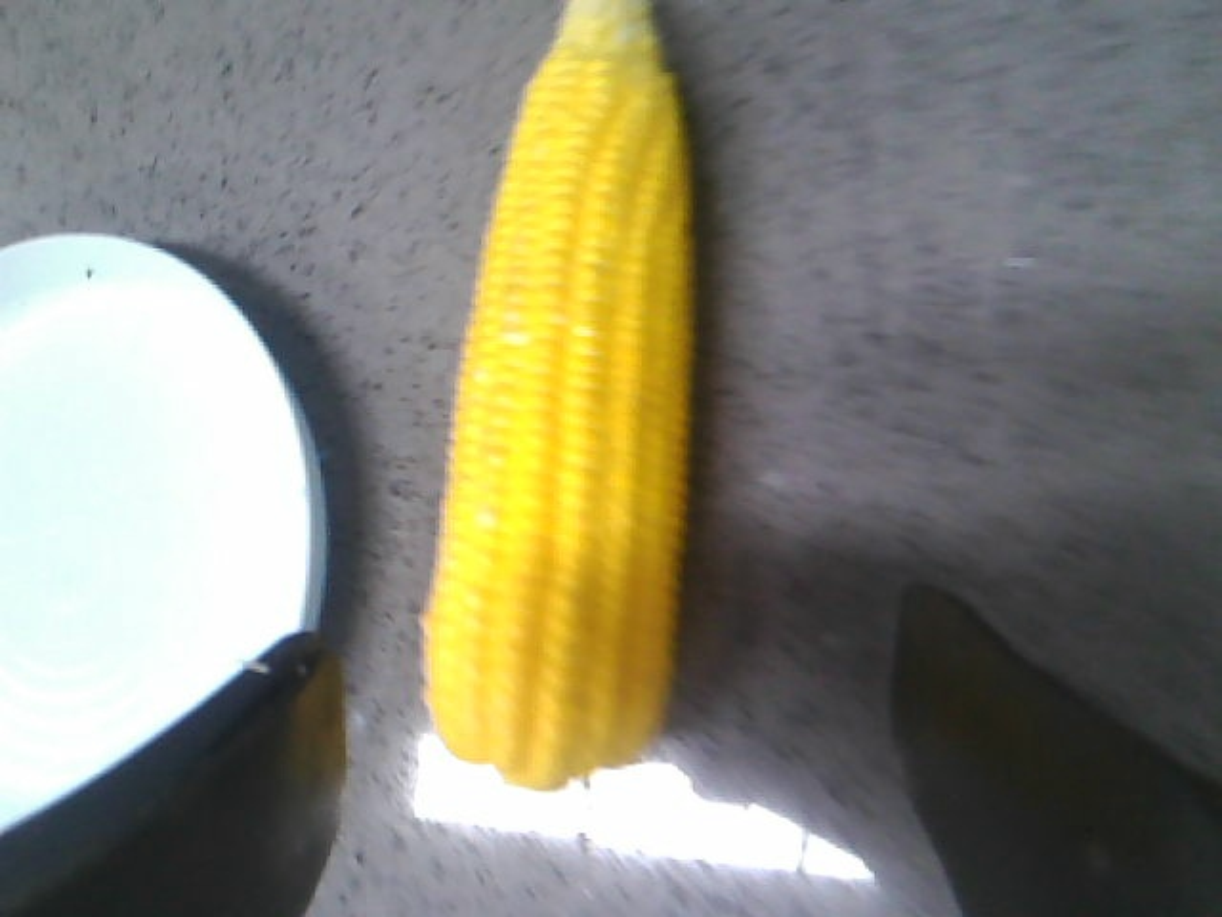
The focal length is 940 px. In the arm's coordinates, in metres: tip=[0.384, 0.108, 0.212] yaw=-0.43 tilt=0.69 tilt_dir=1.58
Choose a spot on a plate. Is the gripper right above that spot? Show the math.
Plate: at (163, 524)
Going straight down, the gripper lands at: (777, 684)
Gap right in the picture ≈ -0.165 m
Gap up in the picture ≈ 0.044 m
Picture right, in the arm's axes = (cos(yaw), sin(yaw)) = (cos(-0.43), sin(-0.43)) = (0.909, -0.417)
Picture up, in the arm's axes = (-sin(yaw), cos(yaw)) = (0.417, 0.909)
Move = gap right × picture right + gap up × picture up = -0.165 × (0.909, -0.417) + 0.044 × (0.417, 0.909) = (-0.132, 0.109) m
New position = tip + move = (0.384, 0.108) + (-0.132, 0.109) = (0.252, 0.217) m
Distance to move = √((-0.132)² + 0.109²) = 0.171 m
Lined up (within 0.02 m)? 0.171 ≥ 0.02, so no
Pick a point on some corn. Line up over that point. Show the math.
Corn: at (548, 625)
Going straight down, the gripper lands at: (777, 684)
Gap right in the picture ≈ -0.034 m
Gap up in the picture ≈ 0.012 m
Picture right, in the arm's axes = (cos(yaw), sin(yaw)) = (cos(-0.43), sin(-0.43)) = (0.909, -0.417)
Picture up, in the arm's axes = (-sin(yaw), cos(yaw)) = (0.417, 0.909)
Move = gap right × picture right + gap up × picture up = -0.034 × (0.909, -0.417) + 0.012 × (0.417, 0.909) = (-0.026, 0.025) m
New position = tip + move = (0.384, 0.108) + (-0.026, 0.025) = (0.358, 0.133) m
Distance to move = √((-0.026)² + 0.025²) = 0.036 m
Already lined up (within 0.02 m)? 0.036 ≥ 0.02, so no
